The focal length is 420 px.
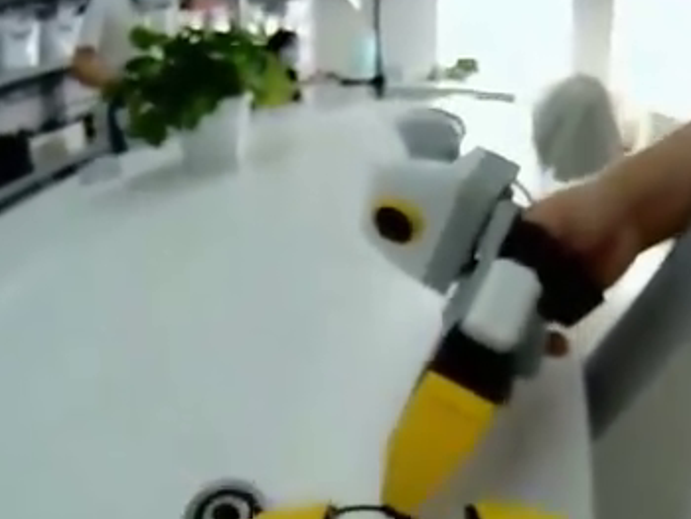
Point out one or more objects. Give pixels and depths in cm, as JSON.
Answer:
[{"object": "green plant", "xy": [192, 70], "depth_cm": 65.8}]

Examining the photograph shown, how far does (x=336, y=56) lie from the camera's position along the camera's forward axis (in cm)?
483.2

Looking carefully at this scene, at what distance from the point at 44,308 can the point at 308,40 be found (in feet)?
16.39

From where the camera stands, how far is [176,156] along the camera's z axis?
955 millimetres

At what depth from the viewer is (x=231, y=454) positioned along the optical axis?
194 mm

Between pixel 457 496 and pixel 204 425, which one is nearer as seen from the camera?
pixel 457 496

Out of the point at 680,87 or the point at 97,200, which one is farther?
the point at 680,87

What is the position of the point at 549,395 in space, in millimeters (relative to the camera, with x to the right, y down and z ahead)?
(117, 77, 211)

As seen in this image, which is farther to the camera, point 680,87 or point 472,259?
point 680,87

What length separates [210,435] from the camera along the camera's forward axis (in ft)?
0.68

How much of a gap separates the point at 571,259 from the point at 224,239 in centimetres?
35.4

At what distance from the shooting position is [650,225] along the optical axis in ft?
0.66

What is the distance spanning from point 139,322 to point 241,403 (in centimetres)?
14.1

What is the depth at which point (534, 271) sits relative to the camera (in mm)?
156

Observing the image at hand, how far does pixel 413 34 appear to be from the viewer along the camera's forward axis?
473.4 centimetres

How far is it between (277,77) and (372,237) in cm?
65.1

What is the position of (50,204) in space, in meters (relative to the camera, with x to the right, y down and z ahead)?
(-0.651, -0.140, 0.755)

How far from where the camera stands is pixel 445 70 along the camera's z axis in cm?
415.8
